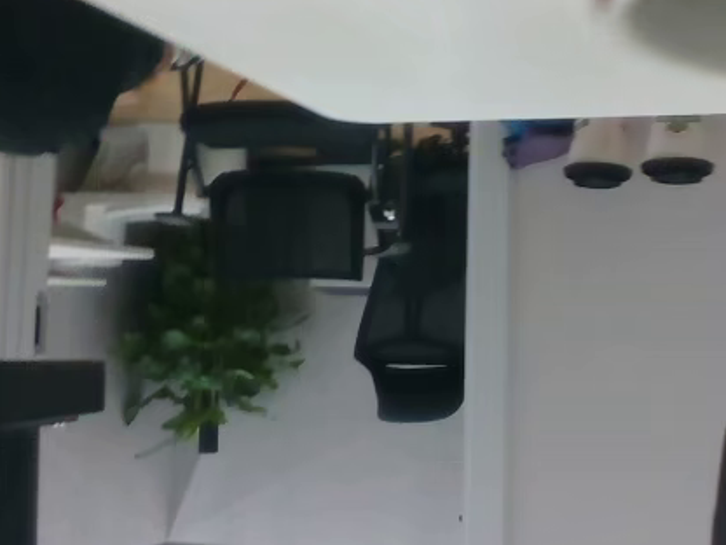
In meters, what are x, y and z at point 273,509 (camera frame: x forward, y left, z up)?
(5.812, 0.476, -1.267)

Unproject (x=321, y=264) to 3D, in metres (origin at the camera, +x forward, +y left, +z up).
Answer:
(3.219, 0.123, 0.024)

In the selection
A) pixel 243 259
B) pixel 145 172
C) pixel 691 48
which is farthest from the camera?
pixel 145 172

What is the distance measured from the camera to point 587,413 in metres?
1.558

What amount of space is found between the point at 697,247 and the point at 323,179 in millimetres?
1826

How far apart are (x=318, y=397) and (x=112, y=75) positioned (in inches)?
186.32

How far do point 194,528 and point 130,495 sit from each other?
1.312 ft

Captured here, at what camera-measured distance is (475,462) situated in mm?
1638

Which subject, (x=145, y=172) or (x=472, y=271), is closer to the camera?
(x=472, y=271)

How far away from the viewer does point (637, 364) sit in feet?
5.002

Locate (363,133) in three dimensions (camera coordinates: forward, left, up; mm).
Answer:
(3159, -2, 412)

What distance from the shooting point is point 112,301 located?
5.900 m

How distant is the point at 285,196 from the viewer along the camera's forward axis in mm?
3221

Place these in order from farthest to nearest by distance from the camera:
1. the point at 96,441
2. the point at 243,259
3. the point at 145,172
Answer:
1. the point at 96,441
2. the point at 145,172
3. the point at 243,259

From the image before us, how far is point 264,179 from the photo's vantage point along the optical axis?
3234 millimetres

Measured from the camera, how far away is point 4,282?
2.195 meters

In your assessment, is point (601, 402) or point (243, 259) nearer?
point (601, 402)

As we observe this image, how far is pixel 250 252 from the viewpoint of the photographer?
3254mm

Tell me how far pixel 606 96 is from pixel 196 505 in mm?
5790

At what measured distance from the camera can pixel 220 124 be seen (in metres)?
2.954

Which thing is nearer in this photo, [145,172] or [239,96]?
[239,96]

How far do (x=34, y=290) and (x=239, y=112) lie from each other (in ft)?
2.887

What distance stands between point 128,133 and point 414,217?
203.1 centimetres
